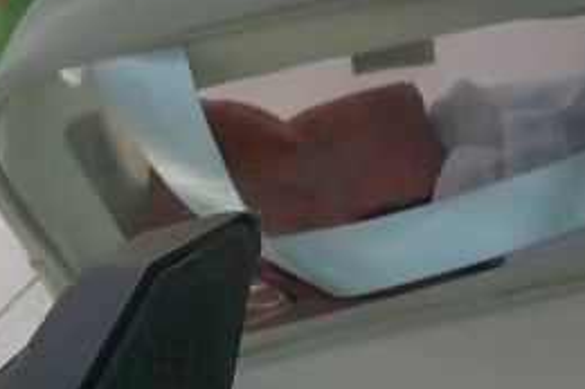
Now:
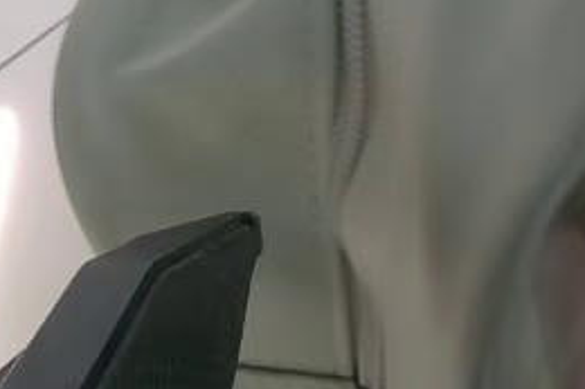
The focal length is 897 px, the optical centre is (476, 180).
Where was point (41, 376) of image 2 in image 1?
on the gripper
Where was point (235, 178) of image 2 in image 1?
out of view
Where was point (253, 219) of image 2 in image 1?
on the gripper
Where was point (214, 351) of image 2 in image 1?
on the gripper
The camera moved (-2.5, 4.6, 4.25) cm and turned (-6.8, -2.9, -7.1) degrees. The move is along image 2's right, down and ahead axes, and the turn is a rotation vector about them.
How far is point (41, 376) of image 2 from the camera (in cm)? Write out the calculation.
Match in image 1: it moves with the camera, so can't triangulate
Depth by eye: about 6.6 cm
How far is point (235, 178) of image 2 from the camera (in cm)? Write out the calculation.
Match in image 1: out of view, so can't triangulate
Depth by eye: about 12.5 cm
